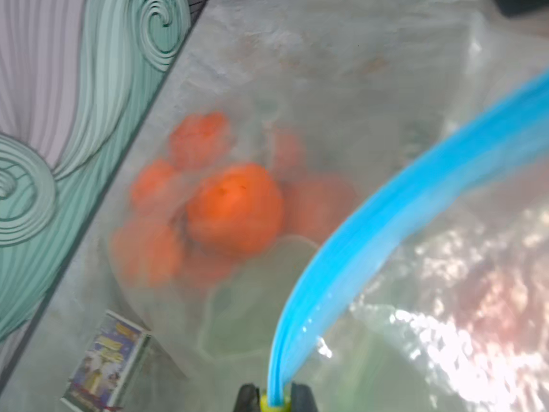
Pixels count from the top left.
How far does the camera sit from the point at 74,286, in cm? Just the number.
40.7
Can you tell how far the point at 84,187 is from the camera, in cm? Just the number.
45.6
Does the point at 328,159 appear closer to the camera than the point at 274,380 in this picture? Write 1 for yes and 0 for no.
0
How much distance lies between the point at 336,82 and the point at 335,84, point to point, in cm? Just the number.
0.4
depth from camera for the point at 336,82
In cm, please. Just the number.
39.2
